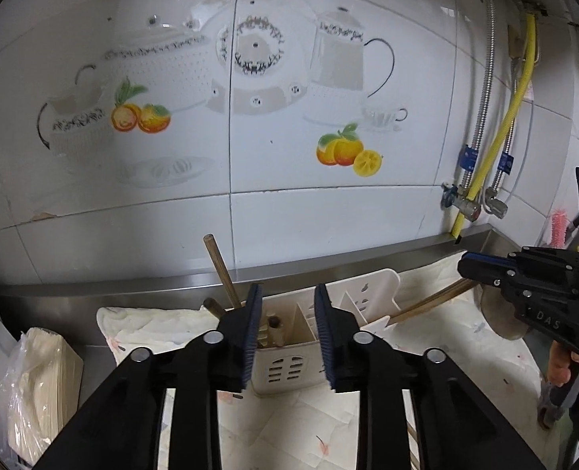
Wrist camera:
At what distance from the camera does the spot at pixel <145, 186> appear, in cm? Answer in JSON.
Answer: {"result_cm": 23.0}
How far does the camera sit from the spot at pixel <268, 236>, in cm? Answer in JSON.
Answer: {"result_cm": 31.7}
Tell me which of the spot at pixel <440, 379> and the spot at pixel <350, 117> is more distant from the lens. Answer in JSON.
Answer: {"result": "spot at pixel <350, 117>"}
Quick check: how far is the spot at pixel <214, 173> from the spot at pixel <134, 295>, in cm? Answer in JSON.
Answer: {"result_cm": 18.8}
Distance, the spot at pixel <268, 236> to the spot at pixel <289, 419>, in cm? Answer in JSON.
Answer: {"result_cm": 24.6}
